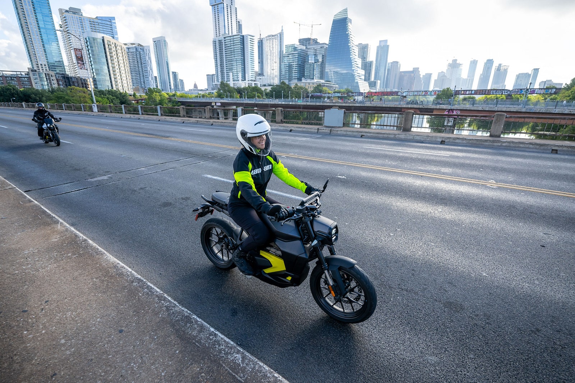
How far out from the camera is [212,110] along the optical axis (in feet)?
85.9

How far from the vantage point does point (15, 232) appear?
14.5ft

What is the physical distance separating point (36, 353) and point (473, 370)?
12.5 ft

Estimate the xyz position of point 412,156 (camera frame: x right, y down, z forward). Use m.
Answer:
(5.04, -1.40, 10.63)

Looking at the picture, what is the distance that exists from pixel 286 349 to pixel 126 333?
156 centimetres

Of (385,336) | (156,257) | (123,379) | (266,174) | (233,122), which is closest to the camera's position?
(123,379)

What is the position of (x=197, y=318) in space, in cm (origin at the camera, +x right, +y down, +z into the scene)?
(-95, 134, 278)

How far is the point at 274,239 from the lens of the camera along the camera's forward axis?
2.94 m

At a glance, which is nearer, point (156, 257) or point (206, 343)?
point (206, 343)

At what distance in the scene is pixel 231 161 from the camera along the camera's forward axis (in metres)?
9.46

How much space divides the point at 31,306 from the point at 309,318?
119 inches

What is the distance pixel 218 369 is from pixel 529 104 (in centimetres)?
5875

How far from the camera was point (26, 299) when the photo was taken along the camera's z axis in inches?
117

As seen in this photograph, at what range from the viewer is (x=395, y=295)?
10.3ft

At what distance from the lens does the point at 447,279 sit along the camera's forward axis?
344 centimetres

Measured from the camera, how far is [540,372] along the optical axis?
2232 mm

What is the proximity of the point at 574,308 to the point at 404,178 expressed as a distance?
16.4 feet

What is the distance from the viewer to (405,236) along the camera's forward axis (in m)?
4.53

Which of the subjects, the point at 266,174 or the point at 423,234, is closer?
the point at 266,174

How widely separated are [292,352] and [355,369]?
569 mm

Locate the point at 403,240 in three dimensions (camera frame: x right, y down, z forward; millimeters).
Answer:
(1926, 816, 4379)

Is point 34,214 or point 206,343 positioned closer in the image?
point 206,343

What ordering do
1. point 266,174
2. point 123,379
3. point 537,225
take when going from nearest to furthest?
1. point 123,379
2. point 266,174
3. point 537,225
